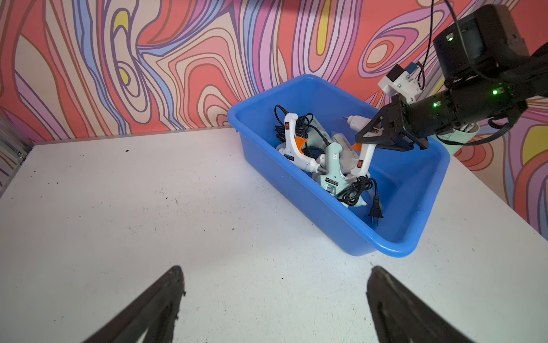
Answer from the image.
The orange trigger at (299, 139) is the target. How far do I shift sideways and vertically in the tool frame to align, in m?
0.058 meters to the right; 0.059 meters down
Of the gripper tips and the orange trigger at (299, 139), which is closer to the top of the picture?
the orange trigger at (299, 139)
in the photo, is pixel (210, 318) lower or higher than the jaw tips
lower
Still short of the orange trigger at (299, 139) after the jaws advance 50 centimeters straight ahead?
no
